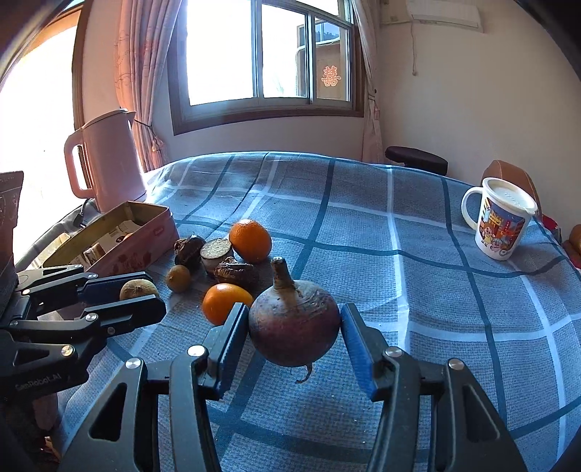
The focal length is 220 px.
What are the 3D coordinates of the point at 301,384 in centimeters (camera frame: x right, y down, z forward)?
(0.6, 9.1, 13.2)

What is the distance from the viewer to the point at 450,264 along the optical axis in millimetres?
225

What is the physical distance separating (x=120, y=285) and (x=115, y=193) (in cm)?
38.7

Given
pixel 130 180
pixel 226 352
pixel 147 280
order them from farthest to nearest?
pixel 130 180 → pixel 147 280 → pixel 226 352

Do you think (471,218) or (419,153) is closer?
(471,218)

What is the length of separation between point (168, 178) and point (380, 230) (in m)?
0.47

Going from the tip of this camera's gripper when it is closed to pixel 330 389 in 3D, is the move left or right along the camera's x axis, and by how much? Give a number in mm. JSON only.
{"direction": "right", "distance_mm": 24}

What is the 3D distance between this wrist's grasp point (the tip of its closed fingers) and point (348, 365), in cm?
6.2

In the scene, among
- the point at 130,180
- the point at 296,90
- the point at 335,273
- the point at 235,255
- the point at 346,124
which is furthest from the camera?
the point at 346,124

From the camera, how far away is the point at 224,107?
1125mm

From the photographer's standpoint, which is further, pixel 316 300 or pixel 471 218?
pixel 471 218

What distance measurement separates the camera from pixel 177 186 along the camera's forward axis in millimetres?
421

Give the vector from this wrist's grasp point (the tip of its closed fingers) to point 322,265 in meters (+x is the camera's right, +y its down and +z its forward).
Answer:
(0.030, -0.020, 0.104)

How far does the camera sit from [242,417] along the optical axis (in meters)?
0.11

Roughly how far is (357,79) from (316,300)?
2420mm

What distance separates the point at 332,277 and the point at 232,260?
3.84 inches

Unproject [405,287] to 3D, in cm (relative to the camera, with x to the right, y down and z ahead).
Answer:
(10.7, 3.5, 19.3)

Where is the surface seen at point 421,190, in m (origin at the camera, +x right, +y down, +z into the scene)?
(0.214, -0.100, 0.319)

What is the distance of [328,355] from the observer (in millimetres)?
150

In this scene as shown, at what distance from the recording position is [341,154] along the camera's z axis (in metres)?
1.98

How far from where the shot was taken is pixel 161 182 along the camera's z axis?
0.45 metres

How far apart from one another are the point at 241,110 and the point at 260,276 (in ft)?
4.53

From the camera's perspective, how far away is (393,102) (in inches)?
72.96

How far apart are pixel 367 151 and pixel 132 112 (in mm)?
2253

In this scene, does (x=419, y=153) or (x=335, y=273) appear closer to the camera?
(x=335, y=273)

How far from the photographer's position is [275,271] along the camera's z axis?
0.353 feet

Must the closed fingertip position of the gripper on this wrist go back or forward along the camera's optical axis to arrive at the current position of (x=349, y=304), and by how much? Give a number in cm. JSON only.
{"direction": "back", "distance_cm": 1.9}
